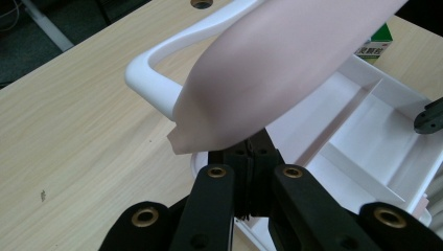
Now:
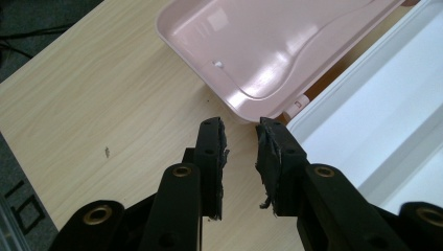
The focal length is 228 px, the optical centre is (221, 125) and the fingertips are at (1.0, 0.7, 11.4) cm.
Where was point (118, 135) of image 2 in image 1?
[57, 177]
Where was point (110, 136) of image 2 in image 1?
[48, 179]
